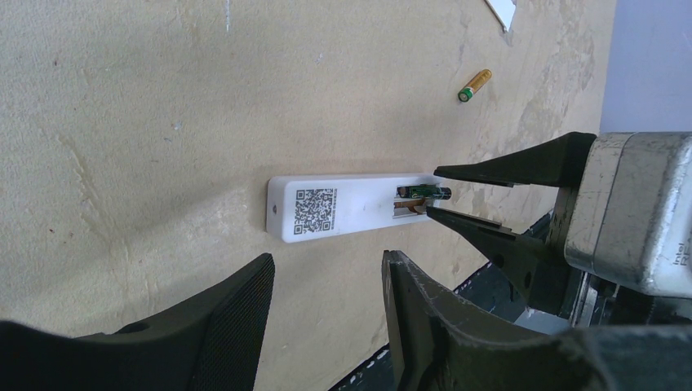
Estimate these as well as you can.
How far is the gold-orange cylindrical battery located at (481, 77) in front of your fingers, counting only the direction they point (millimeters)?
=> 207 millimeters.
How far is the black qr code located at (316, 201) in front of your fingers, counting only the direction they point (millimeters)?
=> 51 millimeters.
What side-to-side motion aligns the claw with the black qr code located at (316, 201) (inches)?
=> Left by 0.5 inches.
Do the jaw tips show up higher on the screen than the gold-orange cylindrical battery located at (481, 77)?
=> No.
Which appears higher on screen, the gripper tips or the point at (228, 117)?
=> The point at (228, 117).
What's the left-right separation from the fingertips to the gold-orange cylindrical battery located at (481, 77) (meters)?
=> Right by 0.125 meters.
